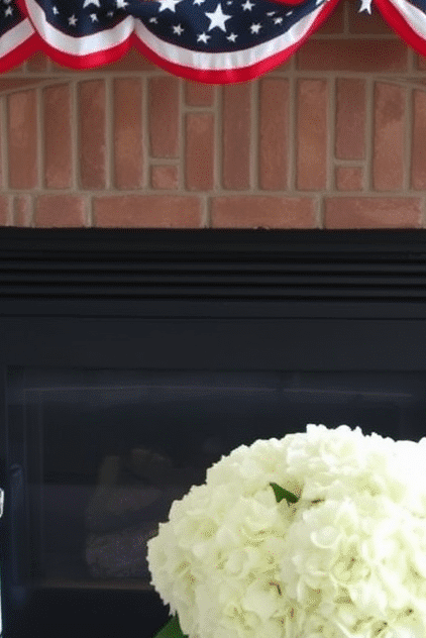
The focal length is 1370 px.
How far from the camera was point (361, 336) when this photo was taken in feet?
8.50

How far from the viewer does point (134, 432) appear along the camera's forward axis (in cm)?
270

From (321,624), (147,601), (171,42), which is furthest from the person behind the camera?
(147,601)

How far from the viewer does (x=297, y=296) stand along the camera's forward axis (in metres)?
2.60

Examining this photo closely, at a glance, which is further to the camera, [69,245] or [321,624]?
[69,245]

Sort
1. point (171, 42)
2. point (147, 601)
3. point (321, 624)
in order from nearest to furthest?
point (321, 624) < point (171, 42) < point (147, 601)

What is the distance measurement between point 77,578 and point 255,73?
1095 millimetres

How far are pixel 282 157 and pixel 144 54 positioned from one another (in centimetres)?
35

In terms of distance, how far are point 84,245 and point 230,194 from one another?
0.99 feet

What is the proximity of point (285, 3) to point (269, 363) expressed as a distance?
28.1 inches

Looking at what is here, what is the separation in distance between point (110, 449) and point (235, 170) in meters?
0.62

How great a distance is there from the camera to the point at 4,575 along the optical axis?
273cm

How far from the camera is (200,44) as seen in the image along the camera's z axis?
7.44ft

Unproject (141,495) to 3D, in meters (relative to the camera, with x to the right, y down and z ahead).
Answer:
(-0.14, 0.35, 2.73)

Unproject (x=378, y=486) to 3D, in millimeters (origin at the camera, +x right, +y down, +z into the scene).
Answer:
(120, 121, 1011)

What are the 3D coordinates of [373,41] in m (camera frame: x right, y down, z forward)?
(0.29, -0.50, 2.44)

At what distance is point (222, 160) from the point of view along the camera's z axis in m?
2.50

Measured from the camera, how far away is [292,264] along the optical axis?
8.49 ft

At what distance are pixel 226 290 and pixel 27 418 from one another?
472 mm

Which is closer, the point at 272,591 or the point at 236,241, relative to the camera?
the point at 272,591

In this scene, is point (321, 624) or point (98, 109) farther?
point (98, 109)

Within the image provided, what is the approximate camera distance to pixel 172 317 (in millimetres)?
2609

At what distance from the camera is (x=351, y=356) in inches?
102
